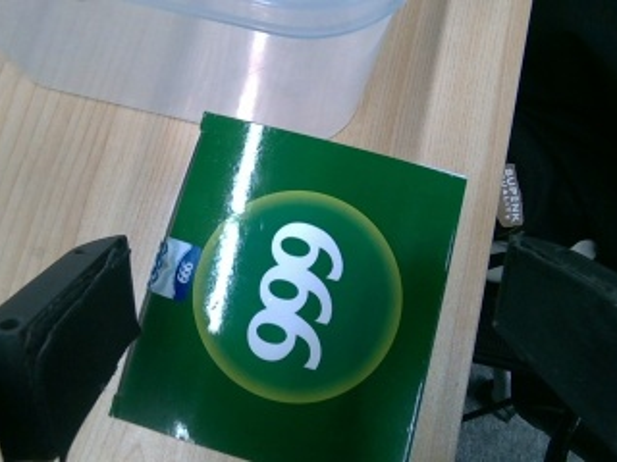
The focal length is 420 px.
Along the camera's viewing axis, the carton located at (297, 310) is 0.107 m out.
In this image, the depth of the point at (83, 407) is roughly 0.070 m.
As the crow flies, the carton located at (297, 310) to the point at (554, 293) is 0.055 m.
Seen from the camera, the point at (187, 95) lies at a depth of 0.167 m.
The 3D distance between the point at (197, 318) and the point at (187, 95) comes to 0.102 m.
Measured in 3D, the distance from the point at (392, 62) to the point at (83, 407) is 0.193 m.
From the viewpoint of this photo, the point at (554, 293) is 0.080 m away.
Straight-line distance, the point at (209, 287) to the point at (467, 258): 0.126 m.
